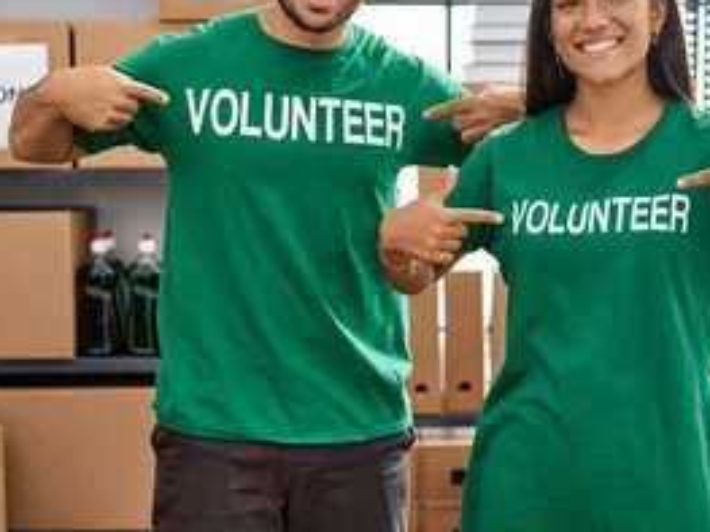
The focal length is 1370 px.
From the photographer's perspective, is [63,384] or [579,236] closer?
[579,236]

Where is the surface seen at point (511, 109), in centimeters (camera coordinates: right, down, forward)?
(22, -22, 191)

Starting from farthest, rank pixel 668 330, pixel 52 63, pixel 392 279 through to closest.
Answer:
pixel 52 63
pixel 392 279
pixel 668 330

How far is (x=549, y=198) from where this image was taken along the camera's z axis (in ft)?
5.25

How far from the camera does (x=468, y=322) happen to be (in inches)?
113

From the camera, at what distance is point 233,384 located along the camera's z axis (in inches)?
73.6

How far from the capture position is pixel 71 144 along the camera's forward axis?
6.40ft

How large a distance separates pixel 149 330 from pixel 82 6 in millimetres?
834

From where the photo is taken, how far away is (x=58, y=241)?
9.57ft

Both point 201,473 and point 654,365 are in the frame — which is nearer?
point 654,365

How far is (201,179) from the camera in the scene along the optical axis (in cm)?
191

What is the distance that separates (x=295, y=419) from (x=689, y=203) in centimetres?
63

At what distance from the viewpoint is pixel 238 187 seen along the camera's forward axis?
189 cm

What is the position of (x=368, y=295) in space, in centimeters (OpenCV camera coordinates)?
(2, 4, 193)

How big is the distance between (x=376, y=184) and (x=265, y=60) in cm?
23

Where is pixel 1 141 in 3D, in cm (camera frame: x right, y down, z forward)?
(-74, -26, 295)

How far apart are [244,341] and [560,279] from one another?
498mm

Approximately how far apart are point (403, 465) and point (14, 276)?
1.26m

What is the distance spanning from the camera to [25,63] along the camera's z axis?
2914 millimetres

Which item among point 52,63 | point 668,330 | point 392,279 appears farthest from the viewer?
point 52,63

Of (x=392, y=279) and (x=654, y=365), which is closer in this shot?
(x=654, y=365)

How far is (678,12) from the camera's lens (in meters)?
1.65

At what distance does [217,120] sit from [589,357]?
2.12 ft
